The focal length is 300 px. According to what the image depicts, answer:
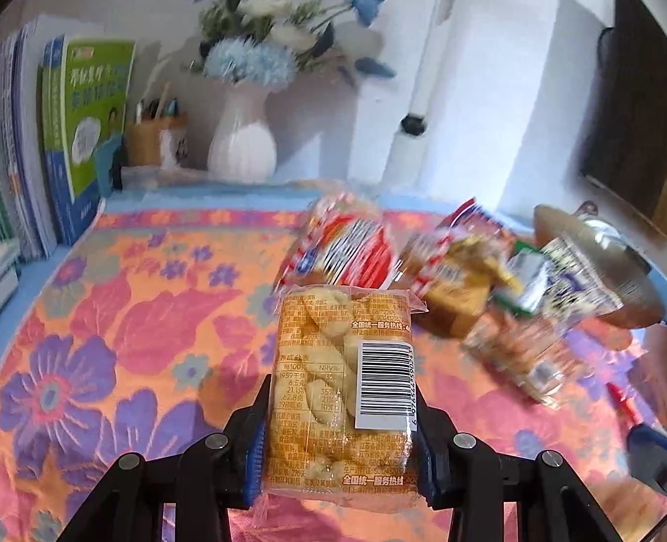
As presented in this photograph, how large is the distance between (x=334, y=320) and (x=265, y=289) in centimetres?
15.3

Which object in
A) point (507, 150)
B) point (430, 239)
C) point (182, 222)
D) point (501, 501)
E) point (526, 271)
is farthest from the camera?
point (507, 150)

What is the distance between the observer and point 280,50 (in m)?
0.272

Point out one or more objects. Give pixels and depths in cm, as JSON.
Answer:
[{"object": "pen holder", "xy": [155, 136], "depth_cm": 31.3}, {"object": "barcode", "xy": [386, 385], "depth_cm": 8.6}, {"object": "flowered tablecloth", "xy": [110, 350], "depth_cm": 16.7}]

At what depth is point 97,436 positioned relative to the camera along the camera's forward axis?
0.118 meters

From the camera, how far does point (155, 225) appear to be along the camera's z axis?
0.302m

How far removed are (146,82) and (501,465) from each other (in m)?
0.545

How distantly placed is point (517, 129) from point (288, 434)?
0.614m

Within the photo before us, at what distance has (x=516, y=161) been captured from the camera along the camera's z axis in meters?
0.497

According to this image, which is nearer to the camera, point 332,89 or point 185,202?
point 185,202

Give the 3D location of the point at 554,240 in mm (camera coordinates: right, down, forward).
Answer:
(258, -44, 286)

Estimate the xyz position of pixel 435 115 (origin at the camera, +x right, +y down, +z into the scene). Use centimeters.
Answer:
(16.6, -26.2, 43.5)

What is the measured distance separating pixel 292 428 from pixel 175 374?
0.126 meters

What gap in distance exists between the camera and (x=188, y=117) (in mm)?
363

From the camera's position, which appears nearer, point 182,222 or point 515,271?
point 515,271

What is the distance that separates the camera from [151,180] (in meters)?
0.340

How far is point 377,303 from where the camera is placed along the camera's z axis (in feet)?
0.355

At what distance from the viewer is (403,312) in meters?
0.105
